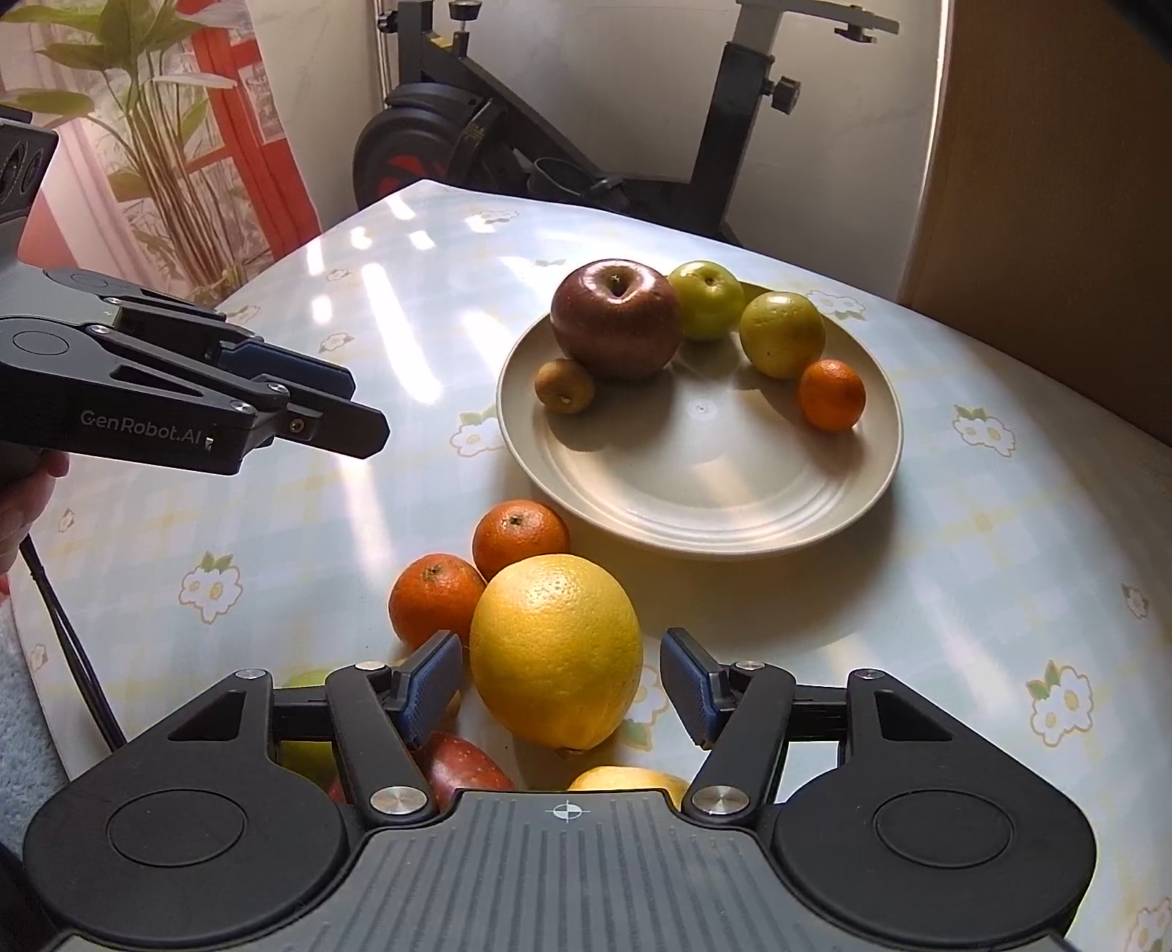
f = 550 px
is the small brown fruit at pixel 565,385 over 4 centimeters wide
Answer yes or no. no
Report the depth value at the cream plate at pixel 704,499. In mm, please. 237 millimeters
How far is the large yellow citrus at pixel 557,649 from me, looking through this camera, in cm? 15.3 centimeters
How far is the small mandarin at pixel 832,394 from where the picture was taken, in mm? 230 millimeters
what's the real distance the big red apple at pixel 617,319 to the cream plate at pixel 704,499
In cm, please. 9.2 centimeters
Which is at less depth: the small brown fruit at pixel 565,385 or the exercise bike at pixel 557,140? the small brown fruit
